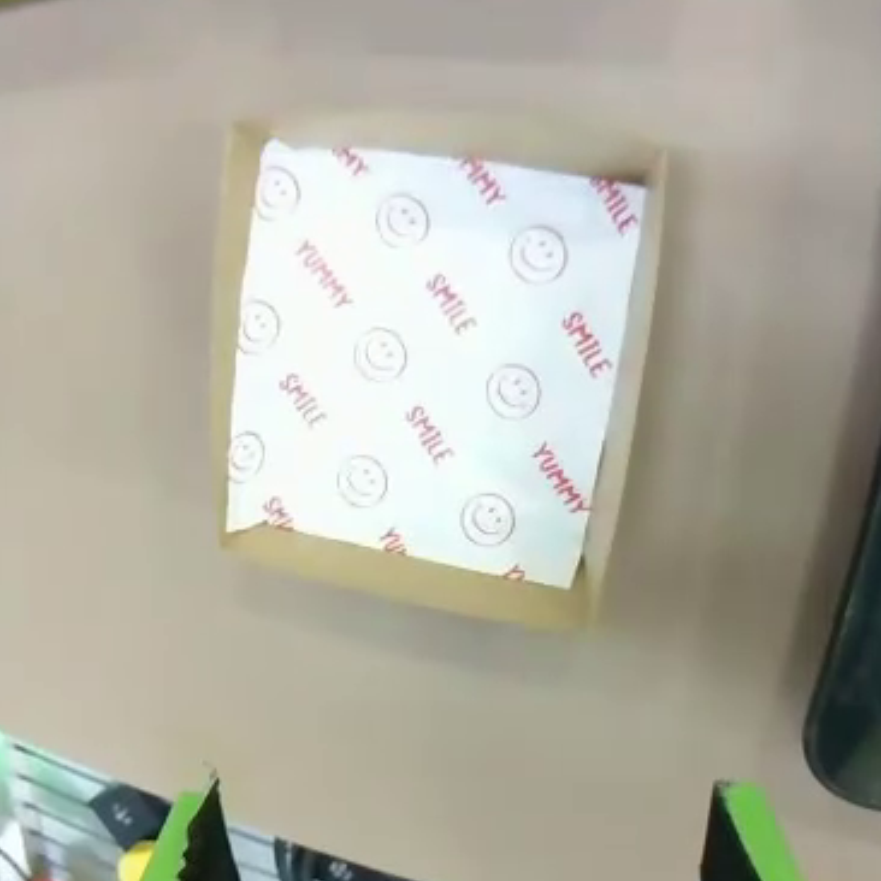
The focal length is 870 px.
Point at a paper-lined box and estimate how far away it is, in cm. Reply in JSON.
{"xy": [441, 374], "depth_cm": 27.4}
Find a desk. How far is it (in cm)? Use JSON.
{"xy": [42, 330], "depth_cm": 31.2}
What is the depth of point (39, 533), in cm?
35.0
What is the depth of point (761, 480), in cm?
25.6
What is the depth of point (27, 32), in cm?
26.7
